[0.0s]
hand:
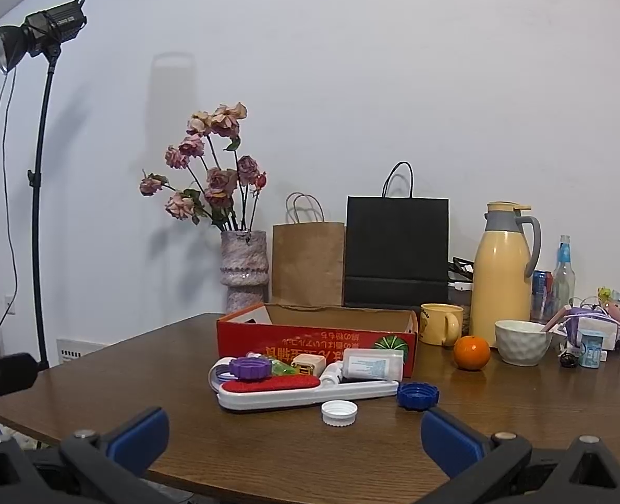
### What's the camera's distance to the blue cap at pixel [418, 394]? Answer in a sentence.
In camera coordinates, the blue cap at pixel [418, 394] has a depth of 0.452 m.

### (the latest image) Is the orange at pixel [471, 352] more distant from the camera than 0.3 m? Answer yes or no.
Yes

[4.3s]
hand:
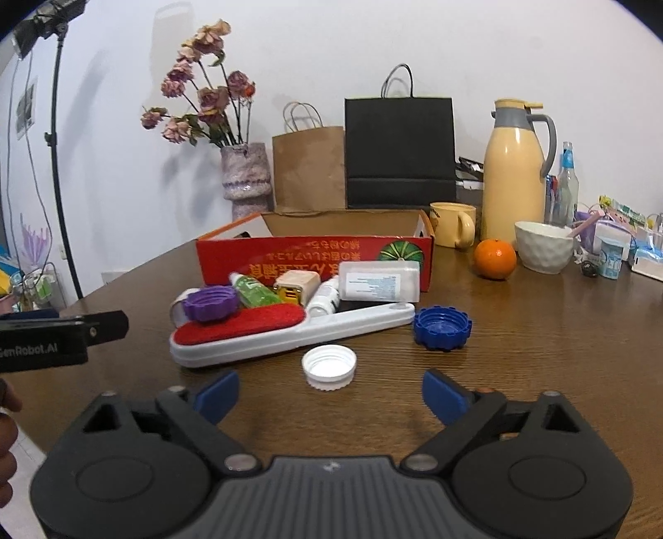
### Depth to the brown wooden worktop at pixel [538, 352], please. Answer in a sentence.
Relative to the camera, the brown wooden worktop at pixel [538, 352] sits at a depth of 0.242 m.

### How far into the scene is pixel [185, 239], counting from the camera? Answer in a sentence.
Pixel [185, 239] has a depth from the camera of 0.993 m.

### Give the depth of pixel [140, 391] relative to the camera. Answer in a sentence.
Pixel [140, 391] has a depth from the camera of 0.226 m.

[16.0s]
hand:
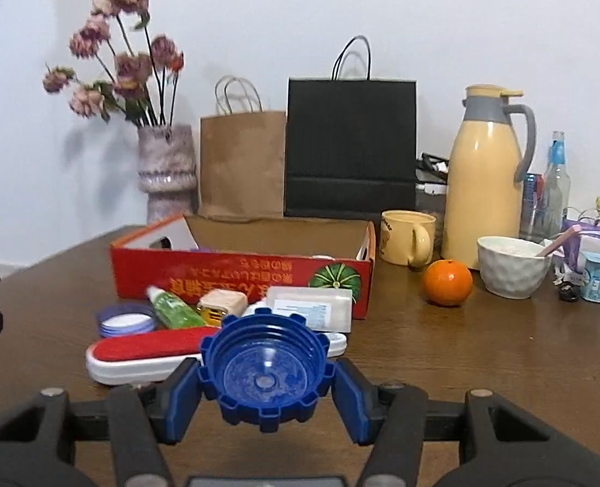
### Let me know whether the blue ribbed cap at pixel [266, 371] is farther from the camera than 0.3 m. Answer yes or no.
No

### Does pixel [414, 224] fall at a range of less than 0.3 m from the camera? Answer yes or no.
No

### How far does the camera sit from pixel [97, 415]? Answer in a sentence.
Pixel [97, 415] is at a depth of 0.083 m.

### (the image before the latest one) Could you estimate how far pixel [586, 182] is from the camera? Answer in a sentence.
The distance from the camera to pixel [586, 182] comes out to 0.609 m.

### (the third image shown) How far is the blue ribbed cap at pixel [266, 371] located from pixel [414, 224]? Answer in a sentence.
The Euclidean distance from the blue ribbed cap at pixel [266, 371] to pixel [414, 224] measures 0.542 m.

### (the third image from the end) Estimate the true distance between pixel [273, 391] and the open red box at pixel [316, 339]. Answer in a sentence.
The straight-line distance between pixel [273, 391] and the open red box at pixel [316, 339] is 0.169 m.

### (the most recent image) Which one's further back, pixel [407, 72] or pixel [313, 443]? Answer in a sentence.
Looking at pixel [407, 72] and pixel [313, 443], the one further back is pixel [407, 72].

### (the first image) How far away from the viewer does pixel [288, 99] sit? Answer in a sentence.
Pixel [288, 99] sits 1.114 m from the camera.

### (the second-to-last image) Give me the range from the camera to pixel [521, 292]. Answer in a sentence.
Along the camera's viewing axis, pixel [521, 292] is 0.362 m out.

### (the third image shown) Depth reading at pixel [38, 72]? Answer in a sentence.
Measured from the camera, pixel [38, 72] is 0.953 m away.

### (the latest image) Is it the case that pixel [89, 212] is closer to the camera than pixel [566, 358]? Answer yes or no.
No

